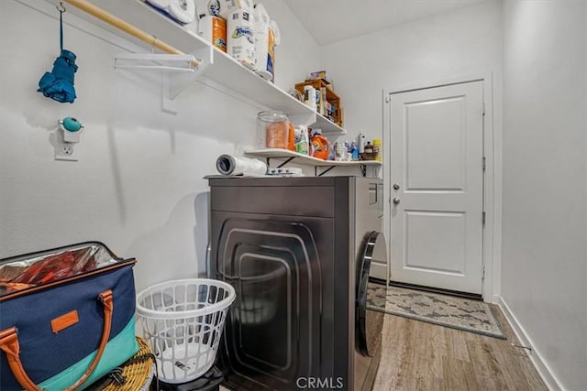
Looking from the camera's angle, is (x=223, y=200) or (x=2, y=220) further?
(x=223, y=200)

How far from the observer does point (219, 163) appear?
4.11 feet

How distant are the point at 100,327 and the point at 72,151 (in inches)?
24.3

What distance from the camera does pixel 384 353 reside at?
1.62m

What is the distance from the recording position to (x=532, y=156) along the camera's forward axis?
1.61 meters

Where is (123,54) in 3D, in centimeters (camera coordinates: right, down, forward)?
(-64, -53, 97)

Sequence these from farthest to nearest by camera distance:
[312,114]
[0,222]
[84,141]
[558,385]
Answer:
[312,114]
[558,385]
[84,141]
[0,222]

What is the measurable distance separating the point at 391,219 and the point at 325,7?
2151mm

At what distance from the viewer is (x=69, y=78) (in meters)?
0.82

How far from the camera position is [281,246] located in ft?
3.56

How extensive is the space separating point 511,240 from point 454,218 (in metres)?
0.51

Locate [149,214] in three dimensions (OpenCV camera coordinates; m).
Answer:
(-0.65, 0.09, 1.16)

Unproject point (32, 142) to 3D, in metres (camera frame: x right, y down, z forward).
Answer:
(-0.82, -0.17, 0.81)

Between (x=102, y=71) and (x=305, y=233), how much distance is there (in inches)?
39.4

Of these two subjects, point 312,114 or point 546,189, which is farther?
point 312,114

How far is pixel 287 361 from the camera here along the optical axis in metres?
1.08

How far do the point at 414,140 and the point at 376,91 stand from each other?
689 millimetres

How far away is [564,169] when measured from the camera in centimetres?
122

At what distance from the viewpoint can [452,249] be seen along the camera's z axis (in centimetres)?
252

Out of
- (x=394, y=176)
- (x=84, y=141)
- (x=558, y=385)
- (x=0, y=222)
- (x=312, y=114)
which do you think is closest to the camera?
(x=0, y=222)

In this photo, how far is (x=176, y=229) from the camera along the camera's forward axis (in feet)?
4.24

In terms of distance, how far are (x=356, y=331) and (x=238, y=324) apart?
55cm

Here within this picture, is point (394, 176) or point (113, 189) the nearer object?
point (113, 189)
